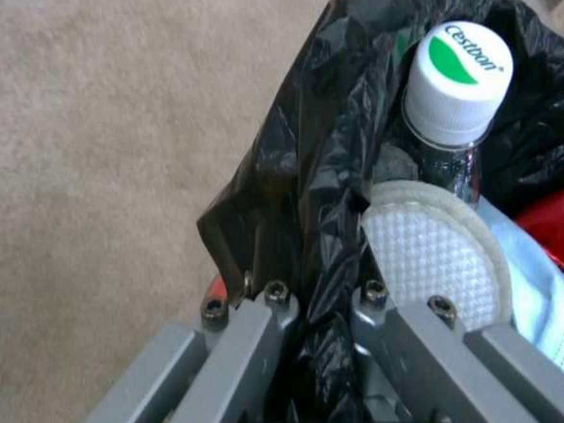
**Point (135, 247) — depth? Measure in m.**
about 0.447 m

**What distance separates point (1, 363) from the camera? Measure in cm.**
about 34.6 cm

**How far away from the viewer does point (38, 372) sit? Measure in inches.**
about 14.0 in

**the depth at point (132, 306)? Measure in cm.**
about 42.0 cm

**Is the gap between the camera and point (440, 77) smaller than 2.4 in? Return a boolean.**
false

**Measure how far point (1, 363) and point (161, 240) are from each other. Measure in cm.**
about 20.8 cm

